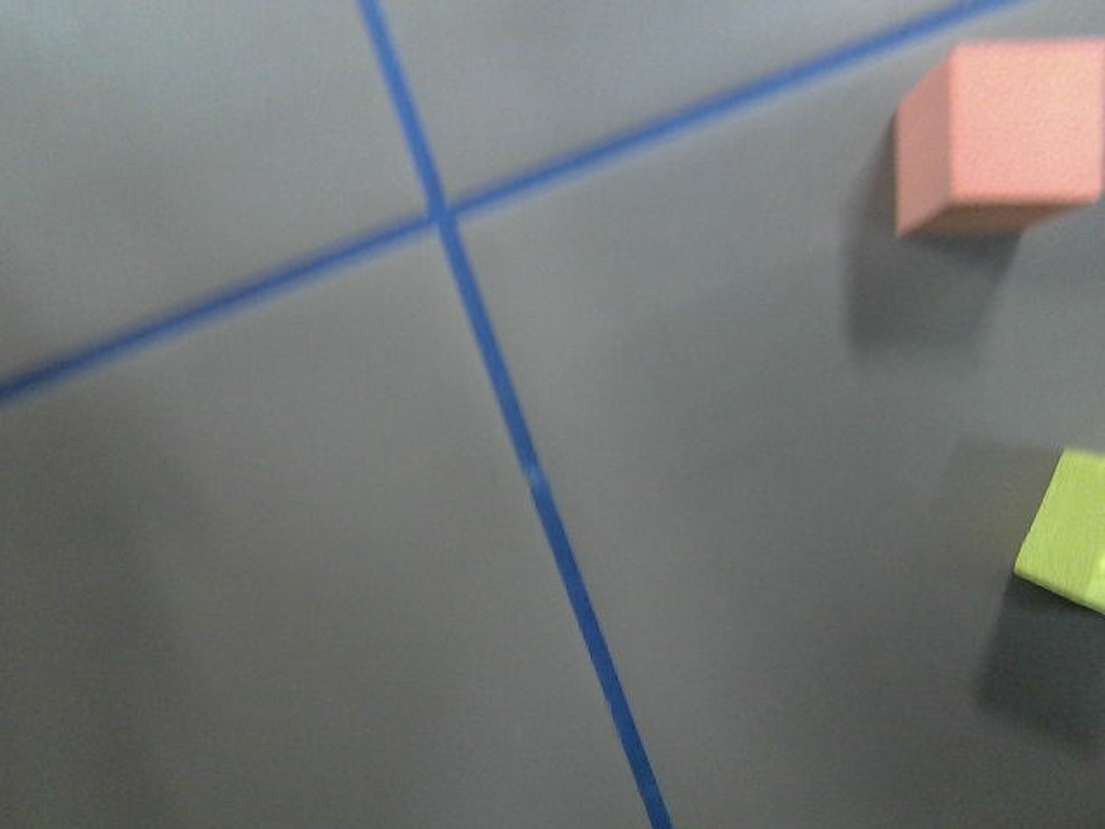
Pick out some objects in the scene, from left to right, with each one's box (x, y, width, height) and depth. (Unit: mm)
1. pink cube: [896, 40, 209, 195]; 318 mm
2. yellow-green cube: [1015, 449, 90, 164]; 353 mm

